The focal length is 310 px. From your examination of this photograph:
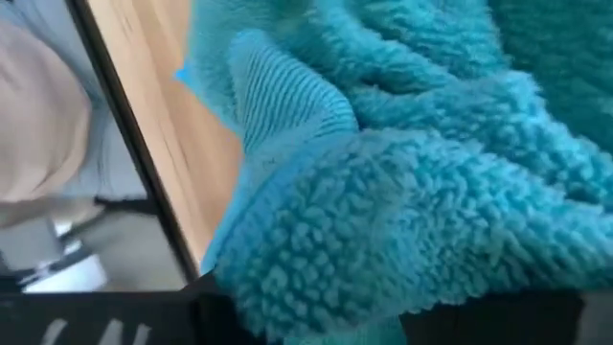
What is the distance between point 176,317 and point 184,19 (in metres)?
0.127

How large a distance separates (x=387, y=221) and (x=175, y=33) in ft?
0.406

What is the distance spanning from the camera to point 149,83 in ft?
0.498

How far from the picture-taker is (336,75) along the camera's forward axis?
0.291 ft

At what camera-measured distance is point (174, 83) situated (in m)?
0.143

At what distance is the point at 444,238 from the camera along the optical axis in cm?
5.8

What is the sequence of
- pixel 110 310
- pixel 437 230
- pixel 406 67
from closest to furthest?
pixel 110 310
pixel 437 230
pixel 406 67

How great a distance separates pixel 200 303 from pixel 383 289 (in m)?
0.035

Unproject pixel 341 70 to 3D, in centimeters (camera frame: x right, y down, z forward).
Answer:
(0.8, -2.9, 8.8)

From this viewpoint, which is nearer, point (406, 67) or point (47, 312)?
point (47, 312)

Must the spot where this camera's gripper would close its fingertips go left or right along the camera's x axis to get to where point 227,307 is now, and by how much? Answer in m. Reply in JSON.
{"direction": "left", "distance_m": 0.023}

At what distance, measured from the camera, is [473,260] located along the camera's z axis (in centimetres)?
5.7

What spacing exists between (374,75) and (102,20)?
0.148 m

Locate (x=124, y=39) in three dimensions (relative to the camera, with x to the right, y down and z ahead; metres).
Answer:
(-0.091, -0.065, 0.150)

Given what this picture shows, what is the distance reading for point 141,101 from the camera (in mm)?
159

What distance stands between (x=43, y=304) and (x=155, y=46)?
0.442 feet

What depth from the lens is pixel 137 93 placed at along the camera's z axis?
0.521 ft

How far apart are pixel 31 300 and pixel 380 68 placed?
8.3 cm

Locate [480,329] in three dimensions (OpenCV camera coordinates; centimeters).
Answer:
(3.0, 2.7, 5.4)

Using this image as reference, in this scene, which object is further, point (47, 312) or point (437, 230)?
point (437, 230)

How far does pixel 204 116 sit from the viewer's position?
0.140m

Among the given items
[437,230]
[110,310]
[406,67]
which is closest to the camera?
[110,310]

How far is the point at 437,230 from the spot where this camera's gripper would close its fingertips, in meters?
0.053

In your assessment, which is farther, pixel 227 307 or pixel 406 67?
pixel 406 67

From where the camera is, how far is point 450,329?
0.208 feet

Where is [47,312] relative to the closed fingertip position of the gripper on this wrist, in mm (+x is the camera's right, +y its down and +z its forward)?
(-41, -2, -73)
